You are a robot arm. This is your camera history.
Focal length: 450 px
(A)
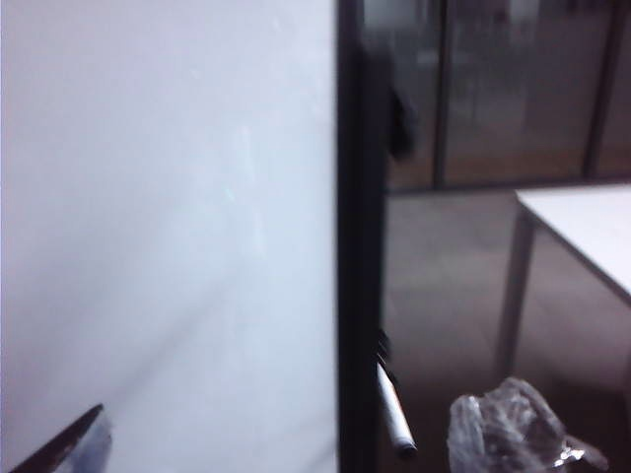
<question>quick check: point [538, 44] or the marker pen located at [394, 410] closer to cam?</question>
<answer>The marker pen located at [394, 410] sits closer.</answer>
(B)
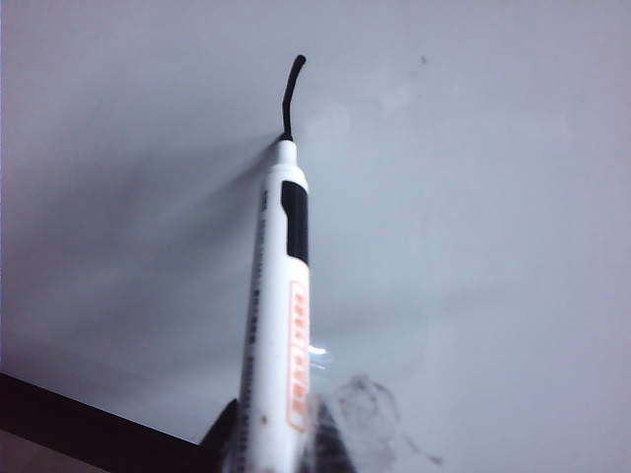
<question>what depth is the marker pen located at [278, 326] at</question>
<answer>That's 0.10 metres.</answer>
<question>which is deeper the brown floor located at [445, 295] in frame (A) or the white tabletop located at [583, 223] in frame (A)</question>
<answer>The brown floor lies farther out.</answer>
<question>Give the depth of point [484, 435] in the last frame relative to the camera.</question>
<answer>Point [484, 435] in the last frame sits about 0.22 metres away.</answer>
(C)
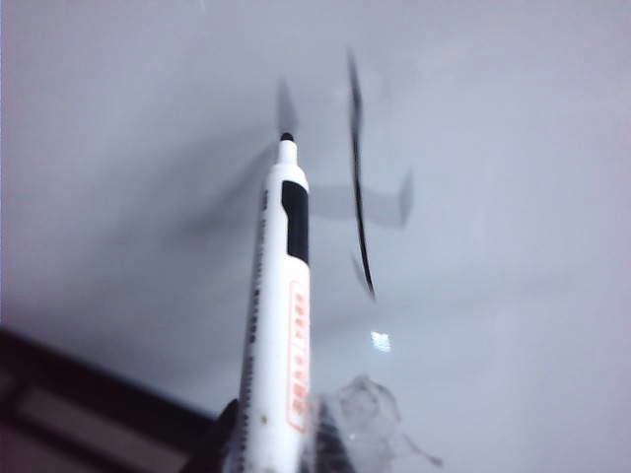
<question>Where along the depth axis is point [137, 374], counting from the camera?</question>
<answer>0.41 metres or so.</answer>
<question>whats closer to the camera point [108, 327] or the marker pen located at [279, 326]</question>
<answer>The marker pen located at [279, 326], it seems.</answer>
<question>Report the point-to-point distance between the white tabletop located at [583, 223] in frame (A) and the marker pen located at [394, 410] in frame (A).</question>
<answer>Straight line: 0.76 metres.</answer>
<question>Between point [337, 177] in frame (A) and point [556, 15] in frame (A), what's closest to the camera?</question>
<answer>Point [337, 177] in frame (A).</answer>
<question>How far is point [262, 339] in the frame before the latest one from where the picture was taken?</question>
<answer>Somewhere near 0.10 metres.</answer>
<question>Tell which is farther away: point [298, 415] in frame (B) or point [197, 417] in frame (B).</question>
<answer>Point [197, 417] in frame (B) is further away.</answer>
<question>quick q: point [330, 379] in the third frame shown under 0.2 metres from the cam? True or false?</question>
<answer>false</answer>
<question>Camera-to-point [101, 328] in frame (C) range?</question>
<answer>I'd estimate 0.38 metres.</answer>
